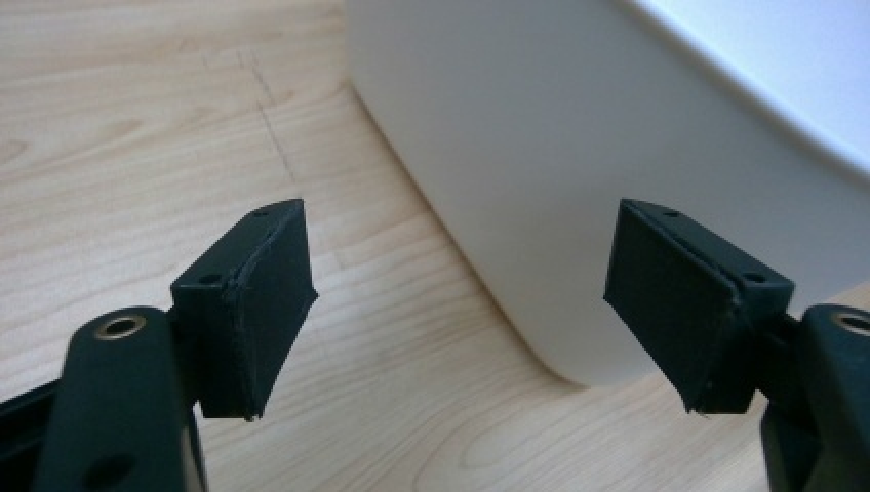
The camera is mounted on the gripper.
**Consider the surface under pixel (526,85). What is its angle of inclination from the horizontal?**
88 degrees

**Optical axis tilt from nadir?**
33 degrees

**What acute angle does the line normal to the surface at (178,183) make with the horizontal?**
90 degrees

